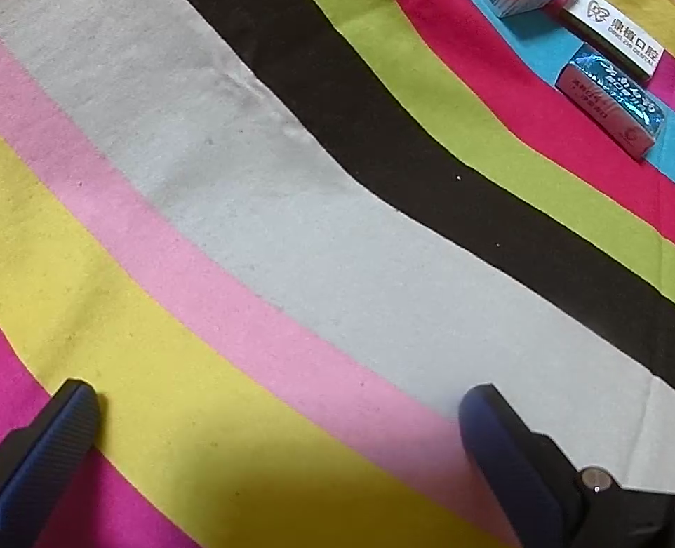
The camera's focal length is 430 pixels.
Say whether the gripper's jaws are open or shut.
The gripper's jaws are open.
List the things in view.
Striped cloth, a few small boxes or packets, gripper fingers
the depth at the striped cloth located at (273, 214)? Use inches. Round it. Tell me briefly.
6 inches, roughly.
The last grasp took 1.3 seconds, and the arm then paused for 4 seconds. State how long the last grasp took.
The last grasp took 1.3 seconds.
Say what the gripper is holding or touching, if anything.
The gripper isn't holding anything.
